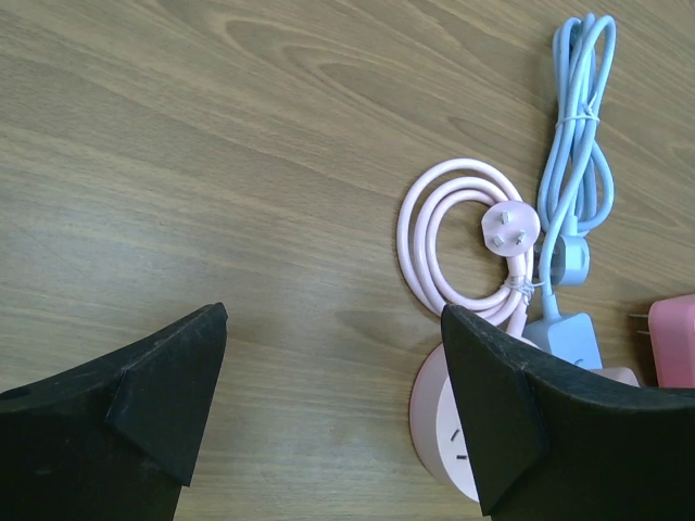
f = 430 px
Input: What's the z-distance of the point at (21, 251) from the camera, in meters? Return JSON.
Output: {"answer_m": 0.187}
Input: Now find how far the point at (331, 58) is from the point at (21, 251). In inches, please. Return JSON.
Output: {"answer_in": 7.7}
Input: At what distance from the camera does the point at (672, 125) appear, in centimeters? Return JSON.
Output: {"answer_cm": 39.7}
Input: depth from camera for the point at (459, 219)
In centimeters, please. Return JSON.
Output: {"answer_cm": 28.6}
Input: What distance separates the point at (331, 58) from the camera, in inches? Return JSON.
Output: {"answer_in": 10.2}
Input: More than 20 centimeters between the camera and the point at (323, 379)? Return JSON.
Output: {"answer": true}
